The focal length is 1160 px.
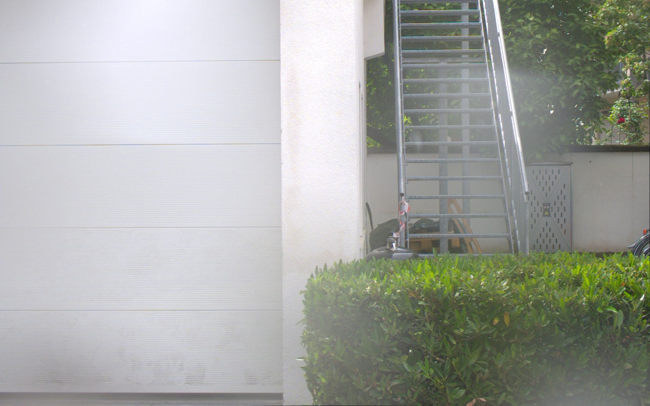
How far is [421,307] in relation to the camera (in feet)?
19.0

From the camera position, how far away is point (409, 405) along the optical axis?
5.76 meters

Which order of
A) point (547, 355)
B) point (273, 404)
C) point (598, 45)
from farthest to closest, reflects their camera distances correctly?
point (598, 45) > point (273, 404) > point (547, 355)

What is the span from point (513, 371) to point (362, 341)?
0.77 m

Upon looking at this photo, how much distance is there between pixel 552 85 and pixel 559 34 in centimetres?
82

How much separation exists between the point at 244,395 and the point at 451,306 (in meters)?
3.22

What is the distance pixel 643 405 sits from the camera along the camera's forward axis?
581 cm

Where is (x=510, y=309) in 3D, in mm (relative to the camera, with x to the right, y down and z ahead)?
(921, 540, 5713)

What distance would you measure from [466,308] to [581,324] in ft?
1.87

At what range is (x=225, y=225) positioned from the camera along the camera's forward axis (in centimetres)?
851

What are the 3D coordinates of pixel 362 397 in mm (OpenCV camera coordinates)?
(200, 991, 5837)

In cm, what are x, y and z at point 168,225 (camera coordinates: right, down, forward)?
(-114, 20, 853)

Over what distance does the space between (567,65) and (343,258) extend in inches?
462

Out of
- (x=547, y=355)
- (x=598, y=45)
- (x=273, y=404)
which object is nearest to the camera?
(x=547, y=355)

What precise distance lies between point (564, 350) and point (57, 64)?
4630 millimetres

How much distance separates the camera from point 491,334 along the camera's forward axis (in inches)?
226

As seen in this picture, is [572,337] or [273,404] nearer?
[572,337]

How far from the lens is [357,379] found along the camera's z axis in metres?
6.10

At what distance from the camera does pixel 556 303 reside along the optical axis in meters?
5.77

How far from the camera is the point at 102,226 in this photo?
8579 millimetres

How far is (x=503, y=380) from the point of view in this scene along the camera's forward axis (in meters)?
5.77

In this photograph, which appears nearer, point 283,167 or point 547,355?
point 547,355

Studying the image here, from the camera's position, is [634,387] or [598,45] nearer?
[634,387]
